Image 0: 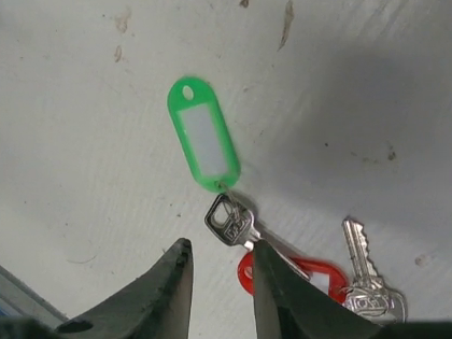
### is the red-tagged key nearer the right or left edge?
right

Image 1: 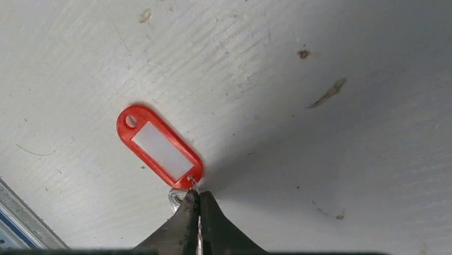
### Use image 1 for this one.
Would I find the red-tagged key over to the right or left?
left

